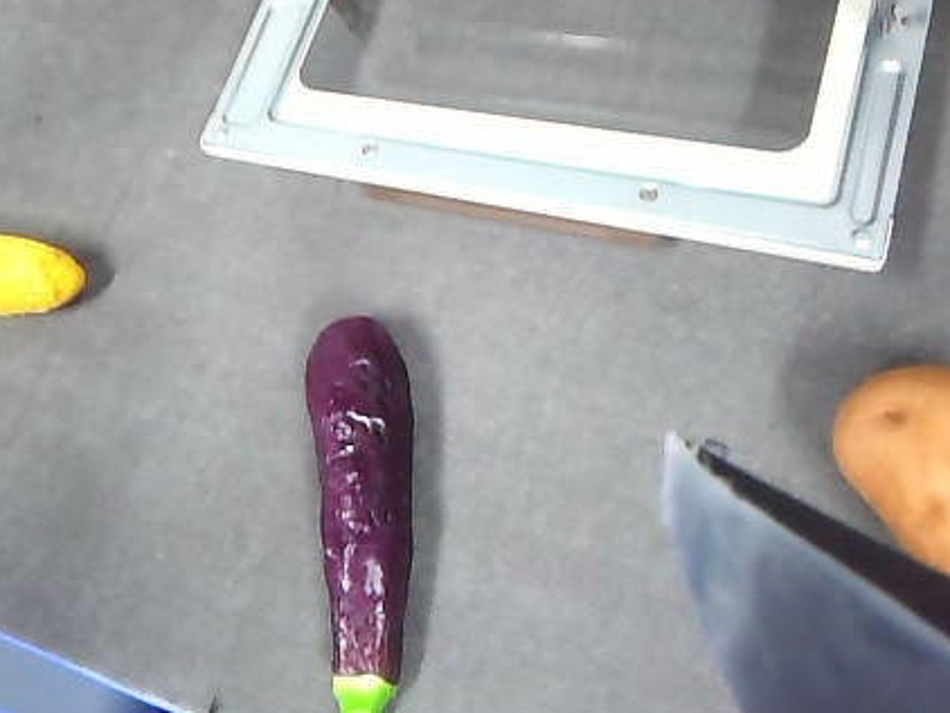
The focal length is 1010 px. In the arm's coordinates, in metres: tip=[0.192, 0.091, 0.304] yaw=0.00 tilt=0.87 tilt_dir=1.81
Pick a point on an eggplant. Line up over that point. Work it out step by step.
Eggplant: pixel (361, 403)
Where the gripper would land: (531, 673)
Offset right in the image ≈ -0.057 m
Offset up in the image ≈ 0.100 m
Image right, in the arm's axes = (cos(yaw), sin(yaw)) = (cos(0.00), sin(0.00)) = (1.000, 0.000)
Image up, in the arm's axes = (-sin(yaw), cos(yaw)) = (0.000, 1.000)
Move = offset right * image right + offset up * image up = -0.057 * (1.000, 0.000) + 0.100 * (0.000, 1.000) = (-0.057, 0.100) m
New position = tip + move = (0.192, 0.091) + (-0.057, 0.100) = (0.135, 0.191) m
Length of the move = sqrt((-0.057)^2 + 0.100^2) = 0.115 m
Lined up before the move (within 0.02 m)? 0.115 >= 0.02, so no
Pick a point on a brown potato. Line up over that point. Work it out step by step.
Brown potato: pixel (930, 437)
Where the gripper would land: (531, 673)
Offset right in the image ≈ 0.139 m
Offset up in the image ≈ 0.064 m
Image right, in the arm's axes = (cos(yaw), sin(yaw)) = (cos(0.00), sin(0.00)) = (1.000, 0.000)
Image up, in the arm's axes = (-sin(yaw), cos(yaw)) = (0.000, 1.000)
Move = offset right * image right + offset up * image up = 0.139 * (1.000, 0.000) + 0.064 * (0.000, 1.000) = (0.139, 0.064) m
New position = tip + move = (0.192, 0.091) + (0.139, 0.064) = (0.331, 0.155) m
Length of the move = sqrt(0.139^2 + 0.064^2) = 0.153 m
Lined up before the move (within 0.02 m)? 0.153 >= 0.02, so no
